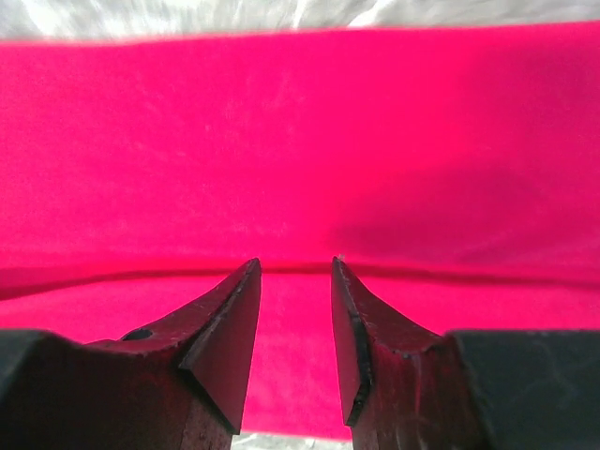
front-most of pixel 246,406, pixel 230,111 ... pixel 230,111
pixel 480,174 z distance from camera (cm) ... 16.7
distance to pixel 420,62 minus distance to pixel 244,377 (cm) ... 3.6
